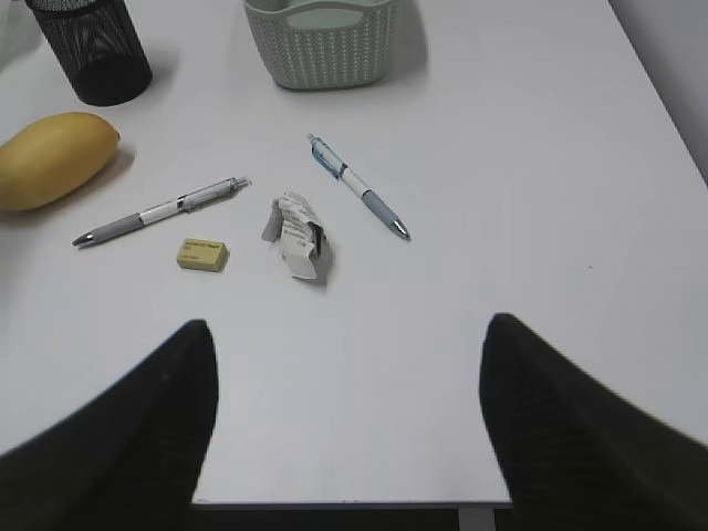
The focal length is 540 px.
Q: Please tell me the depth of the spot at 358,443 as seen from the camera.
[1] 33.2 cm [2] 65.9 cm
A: [1] 33.2 cm
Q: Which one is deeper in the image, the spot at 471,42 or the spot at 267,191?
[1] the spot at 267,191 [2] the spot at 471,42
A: [2] the spot at 471,42
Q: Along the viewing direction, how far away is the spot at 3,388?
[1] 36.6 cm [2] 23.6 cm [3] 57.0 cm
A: [1] 36.6 cm
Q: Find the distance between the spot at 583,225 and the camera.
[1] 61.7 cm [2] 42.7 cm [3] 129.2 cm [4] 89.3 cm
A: [2] 42.7 cm
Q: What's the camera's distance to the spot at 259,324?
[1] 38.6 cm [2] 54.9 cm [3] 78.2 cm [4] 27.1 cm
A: [1] 38.6 cm
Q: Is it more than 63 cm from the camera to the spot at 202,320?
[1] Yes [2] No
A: [2] No
